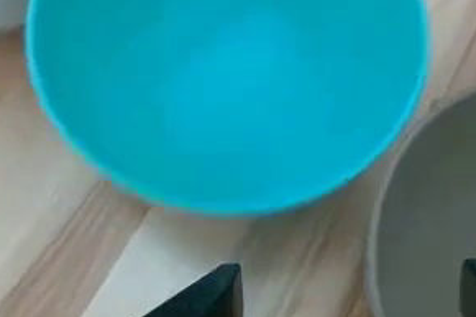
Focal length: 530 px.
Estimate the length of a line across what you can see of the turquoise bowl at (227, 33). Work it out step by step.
Actual size ~ 14.8 cm
Edges: (28, 53), (427, 53)
Size in the image = 427 - 28 = 399 px
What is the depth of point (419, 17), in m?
0.21
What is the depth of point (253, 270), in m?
0.25
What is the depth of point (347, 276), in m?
0.25
